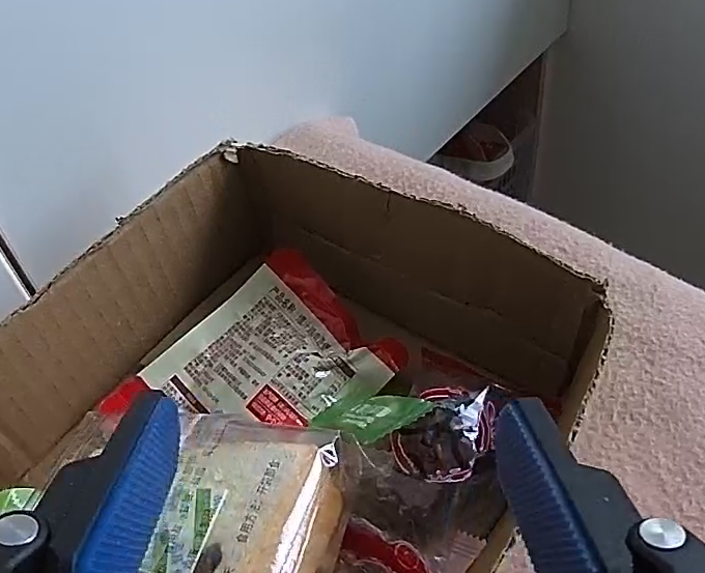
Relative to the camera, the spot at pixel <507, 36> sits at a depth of 56 centimeters.
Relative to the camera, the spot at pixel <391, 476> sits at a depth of 19 centimeters.
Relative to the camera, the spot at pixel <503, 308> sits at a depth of 22 centimeters.
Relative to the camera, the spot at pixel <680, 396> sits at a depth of 23 centimeters.
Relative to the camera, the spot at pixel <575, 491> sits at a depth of 9 centimeters.
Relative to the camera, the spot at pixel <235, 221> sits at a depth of 27 centimeters.
